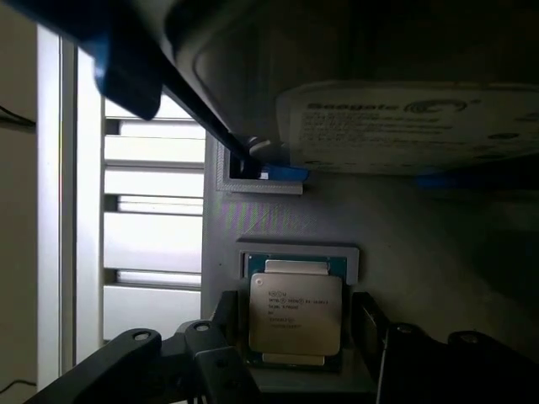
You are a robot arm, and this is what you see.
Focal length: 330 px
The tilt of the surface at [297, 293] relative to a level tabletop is 4°.
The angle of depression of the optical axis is 84°.
